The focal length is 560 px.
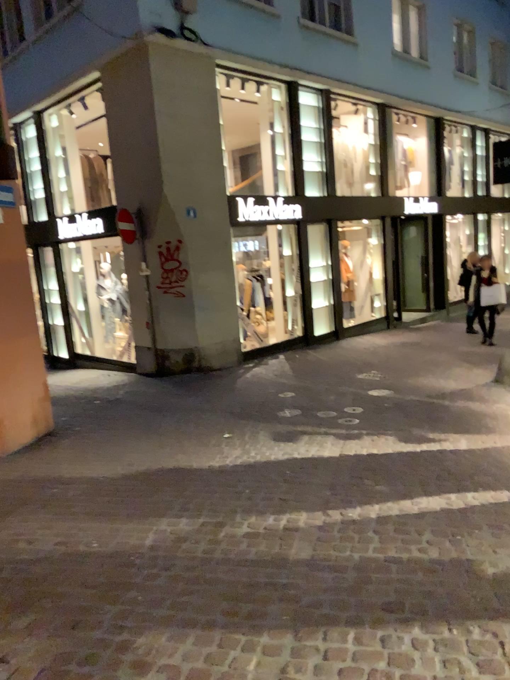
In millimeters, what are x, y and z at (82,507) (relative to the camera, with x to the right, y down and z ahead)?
(-1152, 1174, 3773)

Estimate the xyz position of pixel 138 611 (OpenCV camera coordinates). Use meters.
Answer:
(-0.52, 1.26, 2.54)

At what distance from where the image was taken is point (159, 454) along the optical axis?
4.80 metres

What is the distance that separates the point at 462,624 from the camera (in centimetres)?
227

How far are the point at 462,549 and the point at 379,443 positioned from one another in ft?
6.17

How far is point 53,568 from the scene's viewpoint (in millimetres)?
2975

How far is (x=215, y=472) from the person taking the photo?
14.1 feet

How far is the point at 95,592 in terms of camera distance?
2715mm

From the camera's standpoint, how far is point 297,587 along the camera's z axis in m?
2.65

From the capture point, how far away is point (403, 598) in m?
2.49

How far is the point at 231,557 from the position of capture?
2971 mm

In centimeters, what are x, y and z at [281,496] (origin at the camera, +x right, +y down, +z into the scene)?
(19, 110, 377)

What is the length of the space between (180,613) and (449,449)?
2740 millimetres

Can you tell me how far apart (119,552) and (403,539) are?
5.11 feet

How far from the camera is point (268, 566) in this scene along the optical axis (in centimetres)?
286
